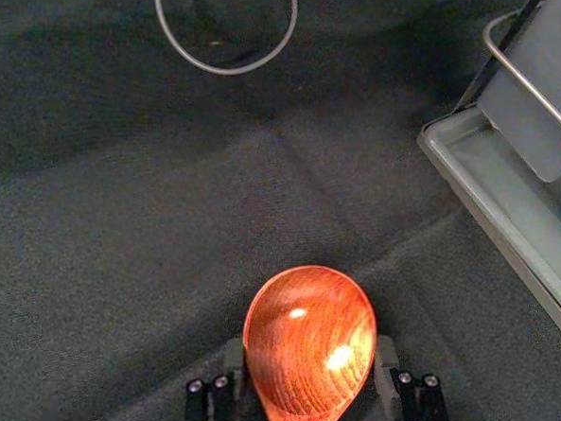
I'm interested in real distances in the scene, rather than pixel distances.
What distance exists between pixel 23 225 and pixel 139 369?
10.8 cm

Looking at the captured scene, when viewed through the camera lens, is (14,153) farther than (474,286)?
Yes

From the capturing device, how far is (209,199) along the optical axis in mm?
224

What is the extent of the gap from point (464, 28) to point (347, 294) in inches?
10.22

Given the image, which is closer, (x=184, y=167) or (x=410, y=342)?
(x=410, y=342)

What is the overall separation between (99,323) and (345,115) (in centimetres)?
19.6

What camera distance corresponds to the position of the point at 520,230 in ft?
0.687

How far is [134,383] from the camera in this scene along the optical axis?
0.592 ft

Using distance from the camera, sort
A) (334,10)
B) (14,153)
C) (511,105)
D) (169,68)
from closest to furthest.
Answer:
(511,105)
(14,153)
(169,68)
(334,10)

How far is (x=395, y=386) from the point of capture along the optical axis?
13.3cm

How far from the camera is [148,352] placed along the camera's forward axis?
0.186m

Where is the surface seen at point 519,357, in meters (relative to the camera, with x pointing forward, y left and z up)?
(0.191, -0.125, -0.077)

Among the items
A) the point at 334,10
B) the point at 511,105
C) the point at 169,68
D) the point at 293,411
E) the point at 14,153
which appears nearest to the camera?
the point at 293,411

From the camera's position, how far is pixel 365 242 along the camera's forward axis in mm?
216

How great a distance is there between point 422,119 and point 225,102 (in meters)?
0.136

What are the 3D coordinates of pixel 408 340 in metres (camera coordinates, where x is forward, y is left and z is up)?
(0.194, -0.067, -0.068)

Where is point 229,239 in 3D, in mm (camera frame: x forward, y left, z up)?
(214, 29, -17)

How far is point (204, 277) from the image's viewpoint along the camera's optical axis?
0.204m

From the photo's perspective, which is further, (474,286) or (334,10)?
(334,10)

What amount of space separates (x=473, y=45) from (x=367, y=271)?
211 millimetres

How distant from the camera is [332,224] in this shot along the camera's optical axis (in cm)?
22.0

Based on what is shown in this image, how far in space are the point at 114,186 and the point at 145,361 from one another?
10.4cm

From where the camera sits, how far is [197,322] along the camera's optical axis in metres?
0.194
